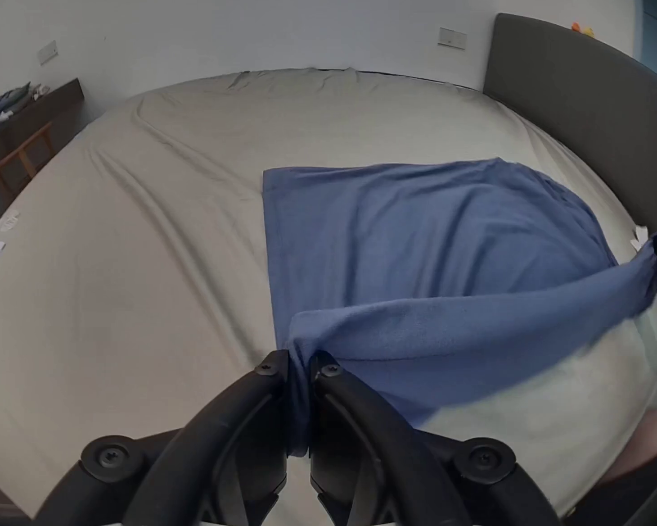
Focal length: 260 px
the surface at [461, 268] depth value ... 29.2 centimeters
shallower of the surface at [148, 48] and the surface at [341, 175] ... the surface at [341, 175]
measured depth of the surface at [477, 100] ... 89.1 centimeters
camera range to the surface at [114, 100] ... 83.5 centimeters
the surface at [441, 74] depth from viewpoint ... 103.6 centimeters
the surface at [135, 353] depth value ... 20.4 centimeters
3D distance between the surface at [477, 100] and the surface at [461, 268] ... 108.2 centimeters
